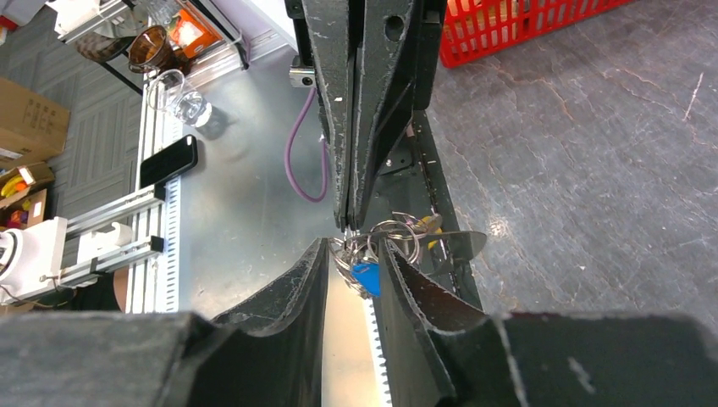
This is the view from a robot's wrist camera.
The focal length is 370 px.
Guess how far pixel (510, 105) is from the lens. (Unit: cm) 52.5
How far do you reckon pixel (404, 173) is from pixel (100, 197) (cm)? 221.7
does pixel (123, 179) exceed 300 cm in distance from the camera No.
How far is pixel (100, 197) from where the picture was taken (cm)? 211.3
